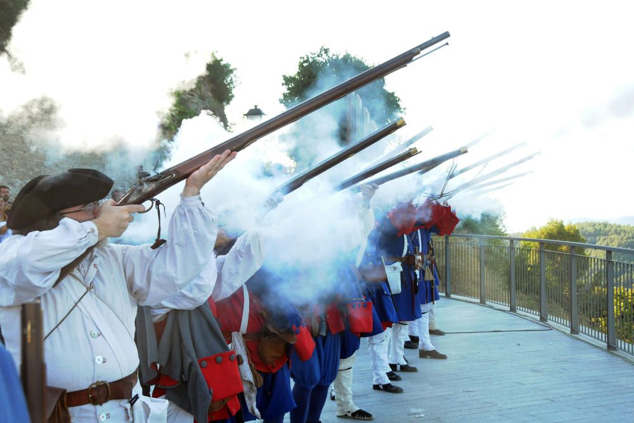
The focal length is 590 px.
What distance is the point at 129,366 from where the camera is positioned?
2.12 meters

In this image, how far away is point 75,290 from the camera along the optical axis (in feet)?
6.82

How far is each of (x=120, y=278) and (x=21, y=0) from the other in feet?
15.4

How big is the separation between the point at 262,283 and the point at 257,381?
582 mm

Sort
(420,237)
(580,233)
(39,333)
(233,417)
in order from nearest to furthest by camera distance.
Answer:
(39,333) → (233,417) → (420,237) → (580,233)

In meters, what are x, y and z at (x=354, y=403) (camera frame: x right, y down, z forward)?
(0.34, 1.71, 5.28)

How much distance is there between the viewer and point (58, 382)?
1.98 m

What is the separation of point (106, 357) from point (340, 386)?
10.2 ft

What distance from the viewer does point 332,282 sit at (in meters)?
4.42

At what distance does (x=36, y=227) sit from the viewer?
2117 millimetres

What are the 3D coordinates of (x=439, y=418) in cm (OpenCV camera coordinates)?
(97, 165, 471)

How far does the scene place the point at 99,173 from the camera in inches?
89.8

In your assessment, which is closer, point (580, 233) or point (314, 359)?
point (314, 359)

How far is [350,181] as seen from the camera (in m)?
4.54

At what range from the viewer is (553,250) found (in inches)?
351

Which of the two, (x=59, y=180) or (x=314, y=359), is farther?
(x=314, y=359)

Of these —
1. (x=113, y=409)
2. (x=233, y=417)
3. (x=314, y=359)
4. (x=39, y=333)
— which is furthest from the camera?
(x=314, y=359)

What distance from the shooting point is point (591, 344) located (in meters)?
7.48

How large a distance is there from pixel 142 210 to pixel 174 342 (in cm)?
78

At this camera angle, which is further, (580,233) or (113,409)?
(580,233)

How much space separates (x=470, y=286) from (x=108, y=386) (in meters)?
10.0

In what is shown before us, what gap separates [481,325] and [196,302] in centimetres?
687

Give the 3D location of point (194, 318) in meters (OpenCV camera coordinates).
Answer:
(-0.59, 0.51, 2.83)
